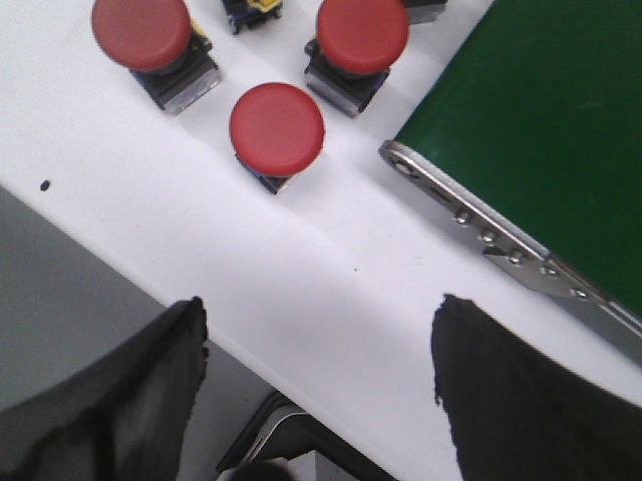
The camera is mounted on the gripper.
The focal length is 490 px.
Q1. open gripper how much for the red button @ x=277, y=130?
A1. 3.7cm.

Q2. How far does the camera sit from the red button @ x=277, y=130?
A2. 19.7cm.

